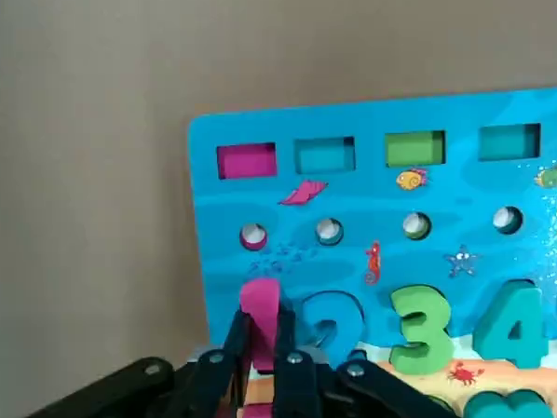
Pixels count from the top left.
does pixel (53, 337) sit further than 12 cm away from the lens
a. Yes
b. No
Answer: a
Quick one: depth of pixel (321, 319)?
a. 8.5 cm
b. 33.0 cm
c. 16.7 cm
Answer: c
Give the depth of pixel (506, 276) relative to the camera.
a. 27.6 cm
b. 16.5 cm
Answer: b
